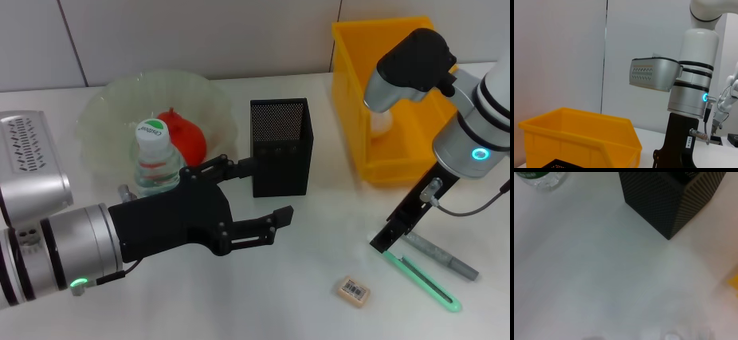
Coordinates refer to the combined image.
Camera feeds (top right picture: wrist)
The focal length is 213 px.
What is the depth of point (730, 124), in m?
2.198
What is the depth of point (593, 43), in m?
0.724
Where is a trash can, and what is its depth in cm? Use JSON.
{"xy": [584, 140], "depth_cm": 36.9}
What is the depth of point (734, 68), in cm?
214.5
